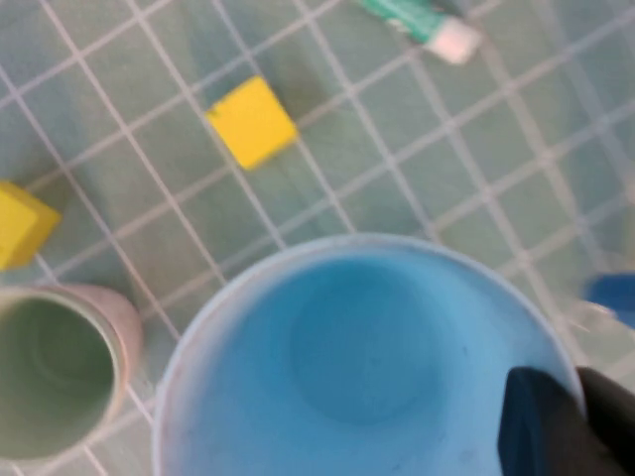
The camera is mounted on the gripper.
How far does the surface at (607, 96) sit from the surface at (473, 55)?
around 8.8cm

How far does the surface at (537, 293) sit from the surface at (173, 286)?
around 22.5cm

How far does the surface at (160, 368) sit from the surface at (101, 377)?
around 3.3cm

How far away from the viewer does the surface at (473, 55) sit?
around 36.4cm

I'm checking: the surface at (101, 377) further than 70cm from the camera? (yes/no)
no

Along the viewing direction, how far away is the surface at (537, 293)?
around 38.0cm

